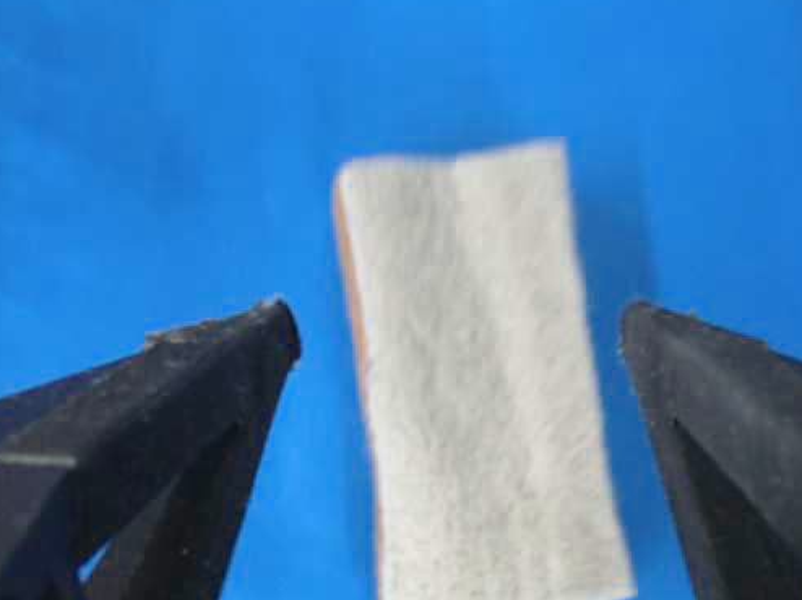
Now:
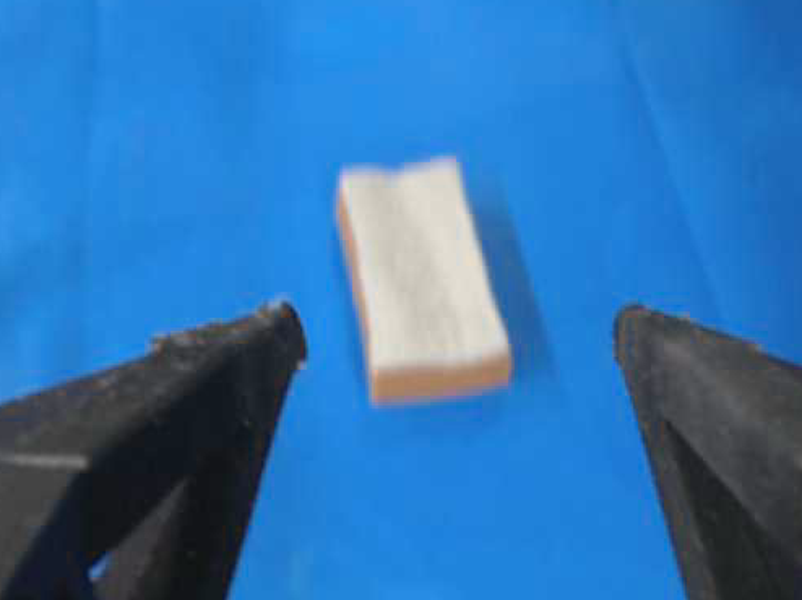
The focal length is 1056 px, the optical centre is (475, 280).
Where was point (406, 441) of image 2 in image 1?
out of view
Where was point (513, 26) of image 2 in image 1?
out of view
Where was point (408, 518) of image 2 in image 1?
out of view
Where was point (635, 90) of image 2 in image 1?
out of view
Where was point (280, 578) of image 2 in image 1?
out of view
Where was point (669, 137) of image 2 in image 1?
out of view
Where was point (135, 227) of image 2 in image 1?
out of view
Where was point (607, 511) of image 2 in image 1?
out of view
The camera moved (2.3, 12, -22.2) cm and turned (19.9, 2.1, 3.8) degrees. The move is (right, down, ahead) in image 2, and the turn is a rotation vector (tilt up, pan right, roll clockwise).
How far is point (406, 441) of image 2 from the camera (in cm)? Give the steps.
In image 1: out of view, so can't triangulate
Depth by eye ≈ 41.9 cm
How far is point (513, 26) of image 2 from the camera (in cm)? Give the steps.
In image 1: out of view, so can't triangulate
Depth by eye ≈ 57.6 cm
